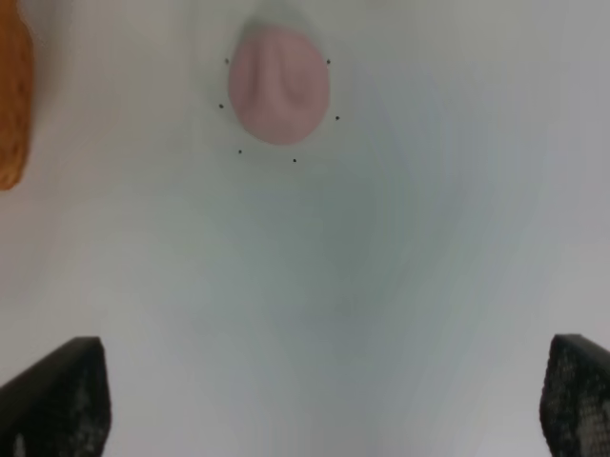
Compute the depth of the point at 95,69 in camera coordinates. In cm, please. roughly 40.5 centimeters
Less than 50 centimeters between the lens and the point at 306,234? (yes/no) yes
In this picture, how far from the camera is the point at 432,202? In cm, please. roughly 38.6 centimeters
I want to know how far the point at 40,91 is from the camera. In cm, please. roughly 39.7 centimeters
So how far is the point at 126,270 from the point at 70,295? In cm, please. roughly 3.9 centimeters
